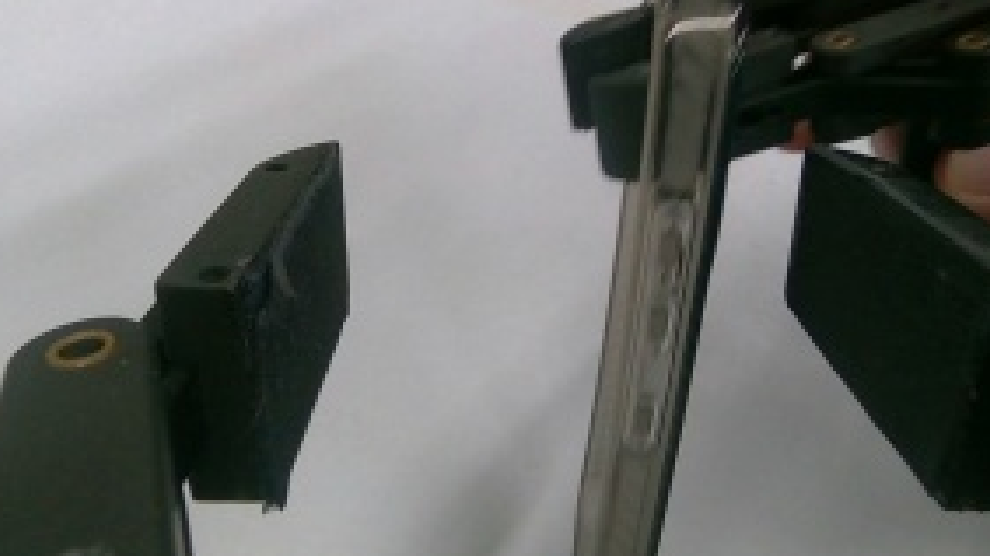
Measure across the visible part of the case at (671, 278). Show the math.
Physical span ≈ 1.2 cm
Endpoints: (615, 271), (705, 283)
Apparent span = √((705 − 615)² + (283 − 271)²) = 91 px
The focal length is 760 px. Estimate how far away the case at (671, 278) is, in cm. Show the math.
Distance = focal length × physical span / apparent span = 760 × 1.2 / 91 = 10.0 cm
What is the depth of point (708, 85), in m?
0.095
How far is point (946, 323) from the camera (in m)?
0.075
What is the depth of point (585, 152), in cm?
35.4
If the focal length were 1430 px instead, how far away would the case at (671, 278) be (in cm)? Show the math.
Distance = focal length × physical span / apparent span = 1430 × 1.2 / 91 = 18.9 cm
